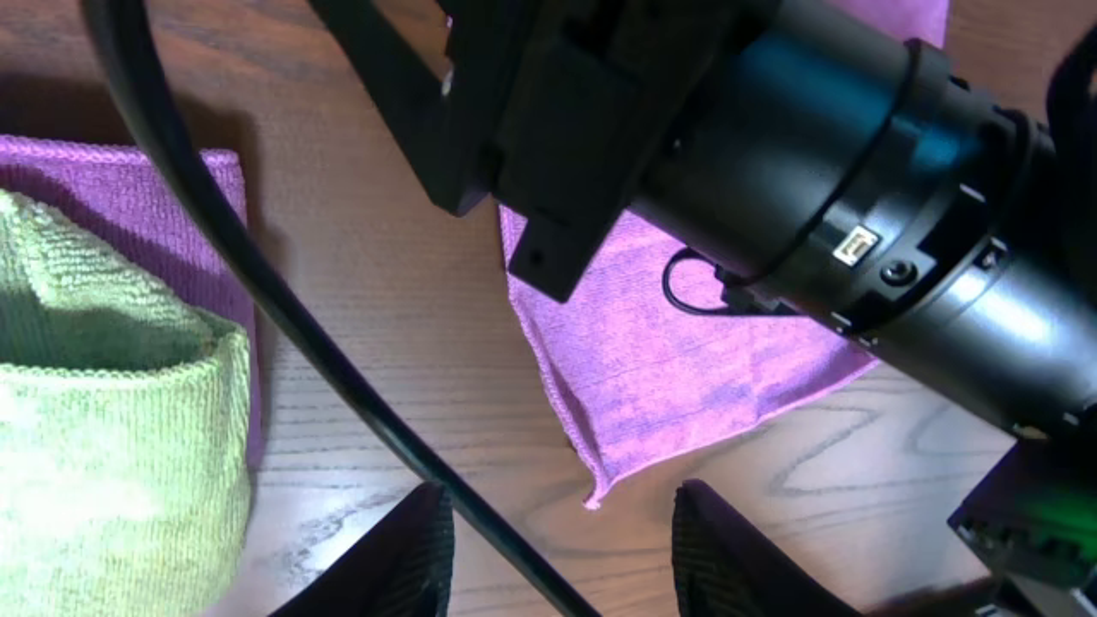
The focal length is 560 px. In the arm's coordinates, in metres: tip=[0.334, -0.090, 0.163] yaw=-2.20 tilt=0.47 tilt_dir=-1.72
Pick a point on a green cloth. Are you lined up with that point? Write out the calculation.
Green cloth: at (143, 376)
Where the gripper would land: (391, 298)
Error right in the image ≈ -0.078 m
Error up in the image ≈ 0.000 m
Image right, in the arm's axes = (cos(yaw), sin(yaw)) = (cos(-2.20), sin(-2.20)) = (-0.589, -0.808)
Image up, in the arm's axes = (-sin(yaw), cos(yaw)) = (0.808, -0.589)
Move = error right × image right + error up × image up = -0.078 × (-0.589, -0.808) + 0.000 × (0.808, -0.589) = (0.046, 0.063) m
Goal = tip + move = (0.334, -0.090) + (0.046, 0.063) = (0.380, -0.027) m
Distance to move = √(0.046² + 0.063²) = 0.078 m
Lined up (within 0.02 m)? 0.078 ≥ 0.02, so no
